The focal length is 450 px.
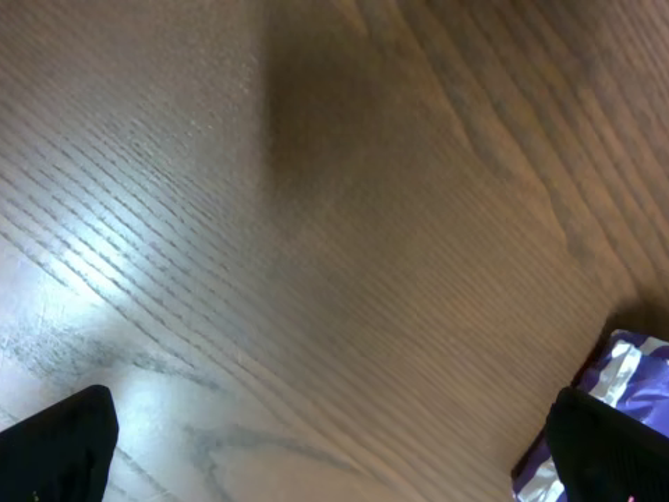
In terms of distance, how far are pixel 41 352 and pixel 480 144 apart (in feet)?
0.80

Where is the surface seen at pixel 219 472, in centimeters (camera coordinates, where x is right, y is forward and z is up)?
(-6.7, 25.9, -12.8)

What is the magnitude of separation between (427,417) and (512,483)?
0.09m

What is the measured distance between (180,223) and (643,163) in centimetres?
25.4

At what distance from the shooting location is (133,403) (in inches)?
9.36

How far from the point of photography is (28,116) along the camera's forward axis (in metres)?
0.19

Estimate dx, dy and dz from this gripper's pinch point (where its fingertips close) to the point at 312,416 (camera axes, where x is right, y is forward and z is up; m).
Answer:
(-0.011, 0.165, -0.061)

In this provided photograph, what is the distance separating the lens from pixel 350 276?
9.47 inches

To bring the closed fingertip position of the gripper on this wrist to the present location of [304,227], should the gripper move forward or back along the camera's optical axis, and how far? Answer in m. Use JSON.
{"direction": "forward", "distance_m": 0.133}

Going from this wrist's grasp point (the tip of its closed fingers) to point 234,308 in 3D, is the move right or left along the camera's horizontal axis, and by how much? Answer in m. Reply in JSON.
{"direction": "left", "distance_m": 0.050}

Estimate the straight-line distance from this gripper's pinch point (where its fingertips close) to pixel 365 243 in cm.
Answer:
14.8

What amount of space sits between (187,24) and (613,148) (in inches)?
8.99

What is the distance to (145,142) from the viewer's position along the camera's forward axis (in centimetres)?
20.4

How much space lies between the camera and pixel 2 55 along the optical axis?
18.4cm

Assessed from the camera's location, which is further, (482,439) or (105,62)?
(482,439)

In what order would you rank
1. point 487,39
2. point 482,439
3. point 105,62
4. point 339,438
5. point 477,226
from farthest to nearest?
point 482,439
point 339,438
point 477,226
point 487,39
point 105,62

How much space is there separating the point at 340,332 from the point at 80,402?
173 mm

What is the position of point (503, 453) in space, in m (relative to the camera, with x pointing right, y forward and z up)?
(0.111, 0.295, -0.133)

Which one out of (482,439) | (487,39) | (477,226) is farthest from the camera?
(482,439)

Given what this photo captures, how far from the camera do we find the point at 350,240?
0.771 ft

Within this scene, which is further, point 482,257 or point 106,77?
point 482,257

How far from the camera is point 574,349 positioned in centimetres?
28.2

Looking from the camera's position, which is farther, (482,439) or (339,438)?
(482,439)

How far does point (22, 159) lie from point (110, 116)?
0.140 ft

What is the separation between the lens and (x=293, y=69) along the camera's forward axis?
0.679 feet

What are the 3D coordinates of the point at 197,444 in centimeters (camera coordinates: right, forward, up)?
(-7.7, 25.2, -10.8)

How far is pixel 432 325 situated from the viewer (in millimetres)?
258
